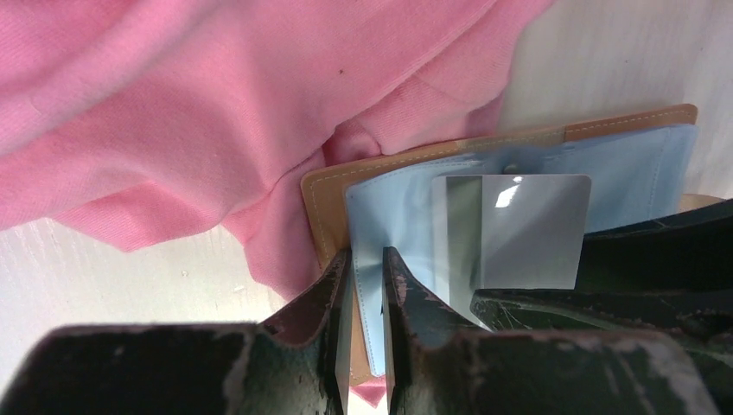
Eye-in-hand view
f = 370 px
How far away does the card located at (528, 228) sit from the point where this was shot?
Approx. 14.0 centimetres
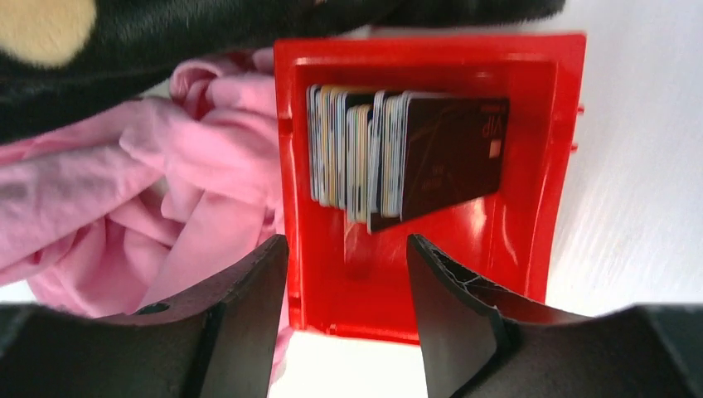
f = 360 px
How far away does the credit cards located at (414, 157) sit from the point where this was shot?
Approx. 15.9 centimetres
